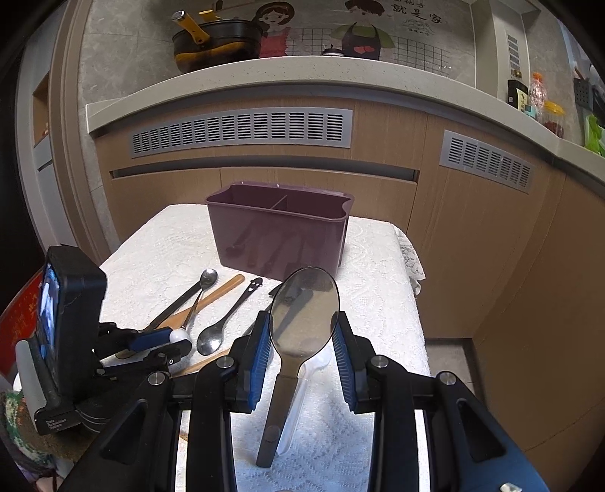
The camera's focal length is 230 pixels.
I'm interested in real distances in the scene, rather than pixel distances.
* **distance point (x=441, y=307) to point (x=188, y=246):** 696 millimeters
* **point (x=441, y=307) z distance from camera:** 611 millimeters
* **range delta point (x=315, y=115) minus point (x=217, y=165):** -101 millimeters
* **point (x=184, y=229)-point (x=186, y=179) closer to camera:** point (x=184, y=229)
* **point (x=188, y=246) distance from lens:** 383 millimeters
